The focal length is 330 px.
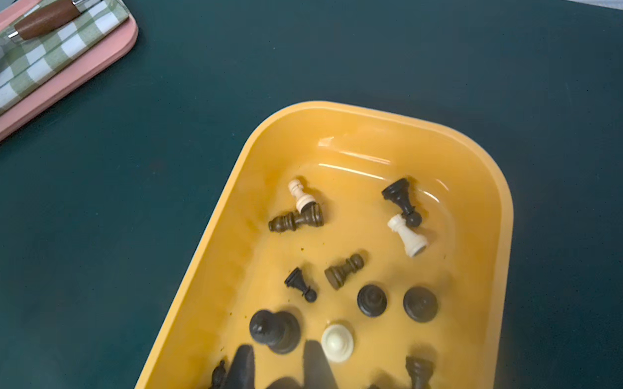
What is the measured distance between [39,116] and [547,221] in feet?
1.689

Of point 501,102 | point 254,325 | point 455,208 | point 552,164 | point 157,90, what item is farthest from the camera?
point 157,90

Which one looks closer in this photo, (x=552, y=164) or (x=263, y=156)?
(x=263, y=156)

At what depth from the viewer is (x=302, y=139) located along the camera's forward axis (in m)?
0.259

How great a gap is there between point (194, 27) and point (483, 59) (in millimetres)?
318

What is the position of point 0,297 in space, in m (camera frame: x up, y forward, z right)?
(-0.089, 0.276, -0.288)

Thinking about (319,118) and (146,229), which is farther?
(146,229)

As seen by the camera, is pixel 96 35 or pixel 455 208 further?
pixel 96 35

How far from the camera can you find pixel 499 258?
18.9 centimetres

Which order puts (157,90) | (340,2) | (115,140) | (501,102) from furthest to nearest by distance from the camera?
1. (340,2)
2. (157,90)
3. (115,140)
4. (501,102)

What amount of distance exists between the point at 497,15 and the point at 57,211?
47.5cm

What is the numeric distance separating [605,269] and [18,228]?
1.611 feet

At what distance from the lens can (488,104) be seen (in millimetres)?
311

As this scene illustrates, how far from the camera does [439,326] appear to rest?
24.0cm

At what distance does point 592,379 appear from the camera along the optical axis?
0.752ft

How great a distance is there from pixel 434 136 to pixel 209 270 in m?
0.172

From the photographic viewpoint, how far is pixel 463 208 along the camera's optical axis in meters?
0.244

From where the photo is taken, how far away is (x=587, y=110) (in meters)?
0.300

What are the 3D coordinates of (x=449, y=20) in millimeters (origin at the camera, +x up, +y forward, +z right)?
(166, 353, 137)

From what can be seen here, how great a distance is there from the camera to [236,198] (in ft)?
0.756

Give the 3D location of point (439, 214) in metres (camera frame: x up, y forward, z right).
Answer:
(-0.013, 0.263, 0.092)

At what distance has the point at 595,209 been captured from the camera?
10.58 inches

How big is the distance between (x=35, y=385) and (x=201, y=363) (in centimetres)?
14.9
